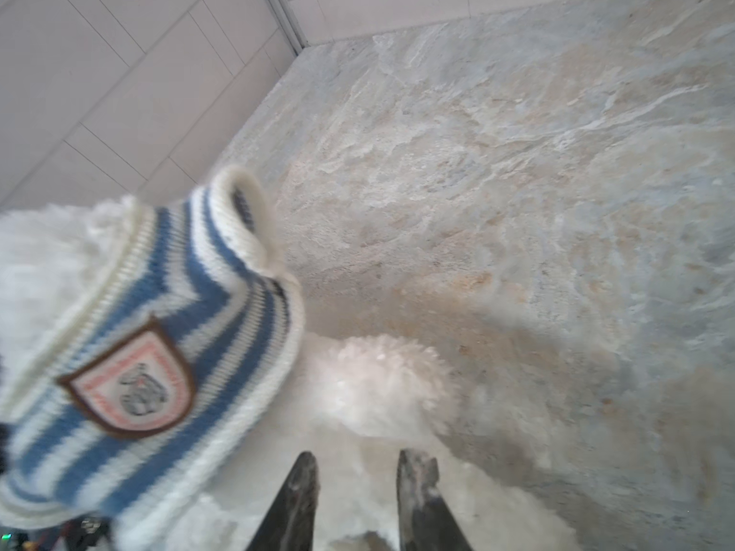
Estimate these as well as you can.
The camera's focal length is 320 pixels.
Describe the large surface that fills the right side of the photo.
Grey, mottled stone-like surface
Along the approach direction, how far is the badge @ (x=132, y=389) past the fingertips?
Close to 25 millimeters.
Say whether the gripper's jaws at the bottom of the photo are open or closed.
Open
In the photo, does the badge @ (x=132, y=389) appear to the left of the hand? Write 1 for yes and 0 for no.
1
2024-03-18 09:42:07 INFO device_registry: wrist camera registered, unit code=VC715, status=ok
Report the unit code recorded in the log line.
The unit code in the log line is VC715.
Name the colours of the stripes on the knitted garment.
Blue and white
